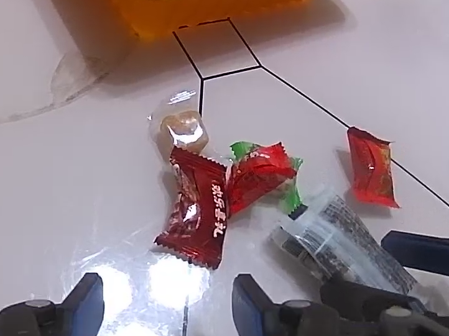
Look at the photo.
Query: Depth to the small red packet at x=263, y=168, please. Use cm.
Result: 21.3 centimeters
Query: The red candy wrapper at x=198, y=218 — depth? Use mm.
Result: 217 millimeters
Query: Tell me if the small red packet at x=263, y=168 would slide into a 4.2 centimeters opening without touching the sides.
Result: yes
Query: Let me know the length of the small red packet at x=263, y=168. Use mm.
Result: 34 millimeters
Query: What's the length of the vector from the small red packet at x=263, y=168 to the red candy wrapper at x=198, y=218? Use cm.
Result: 3.8 centimeters
